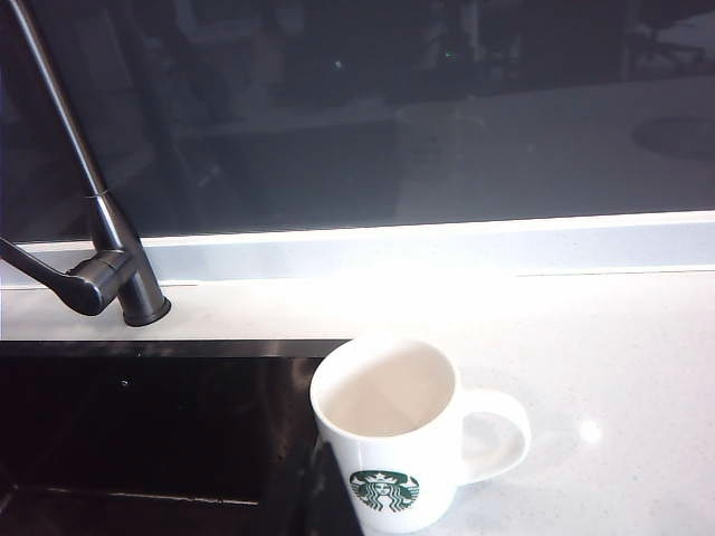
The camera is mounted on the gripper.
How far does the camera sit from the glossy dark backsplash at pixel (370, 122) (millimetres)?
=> 477
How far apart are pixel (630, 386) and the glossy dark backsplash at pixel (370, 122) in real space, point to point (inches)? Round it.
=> 12
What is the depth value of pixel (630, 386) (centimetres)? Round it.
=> 38
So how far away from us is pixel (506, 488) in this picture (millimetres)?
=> 321
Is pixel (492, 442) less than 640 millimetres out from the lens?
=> Yep
